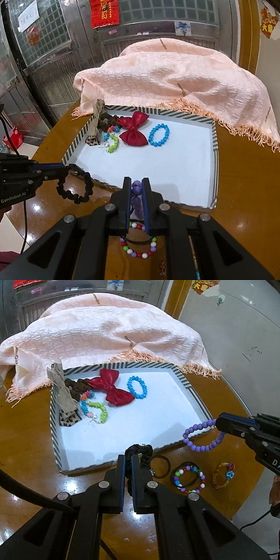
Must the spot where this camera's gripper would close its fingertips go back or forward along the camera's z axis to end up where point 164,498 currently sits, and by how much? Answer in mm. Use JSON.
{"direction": "back", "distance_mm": 64}

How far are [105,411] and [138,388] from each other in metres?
0.12

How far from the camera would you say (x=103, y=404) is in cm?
27.1

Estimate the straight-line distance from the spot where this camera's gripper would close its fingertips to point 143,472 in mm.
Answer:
41

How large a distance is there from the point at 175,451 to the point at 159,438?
0.04 m

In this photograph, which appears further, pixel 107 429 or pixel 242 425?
pixel 107 429

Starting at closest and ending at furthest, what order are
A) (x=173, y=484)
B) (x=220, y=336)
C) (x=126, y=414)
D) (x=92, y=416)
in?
(x=173, y=484), (x=92, y=416), (x=126, y=414), (x=220, y=336)

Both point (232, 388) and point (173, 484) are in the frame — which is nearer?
point (173, 484)

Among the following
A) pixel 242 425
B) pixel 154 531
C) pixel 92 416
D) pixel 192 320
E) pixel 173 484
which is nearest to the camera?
pixel 242 425

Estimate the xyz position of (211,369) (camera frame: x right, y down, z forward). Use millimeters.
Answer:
(309, -214, 474)

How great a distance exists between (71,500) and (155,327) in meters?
0.45

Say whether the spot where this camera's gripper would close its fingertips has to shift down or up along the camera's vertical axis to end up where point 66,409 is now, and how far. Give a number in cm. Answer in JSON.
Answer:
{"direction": "up", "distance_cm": 5.8}

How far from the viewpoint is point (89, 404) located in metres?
0.25

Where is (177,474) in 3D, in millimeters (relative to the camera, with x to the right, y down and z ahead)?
(71, 101, 224)

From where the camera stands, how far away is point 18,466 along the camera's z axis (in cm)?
15.5

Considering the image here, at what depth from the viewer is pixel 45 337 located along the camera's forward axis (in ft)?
0.76

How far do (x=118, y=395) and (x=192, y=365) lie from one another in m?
0.34

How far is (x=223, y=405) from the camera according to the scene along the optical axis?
1.291 ft

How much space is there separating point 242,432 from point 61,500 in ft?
0.56

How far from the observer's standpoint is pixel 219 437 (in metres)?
0.15

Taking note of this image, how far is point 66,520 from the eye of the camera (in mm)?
47

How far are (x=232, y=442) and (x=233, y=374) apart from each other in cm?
34.2

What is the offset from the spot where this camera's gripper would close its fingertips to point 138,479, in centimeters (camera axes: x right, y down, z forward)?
(1.0, 0.0, -4.6)

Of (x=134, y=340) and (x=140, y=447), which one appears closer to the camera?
(x=140, y=447)

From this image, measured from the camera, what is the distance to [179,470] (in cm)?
22.9

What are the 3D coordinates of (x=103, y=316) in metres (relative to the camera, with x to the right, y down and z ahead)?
(-0.111, -0.351, 0.332)

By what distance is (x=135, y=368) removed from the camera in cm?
34.0
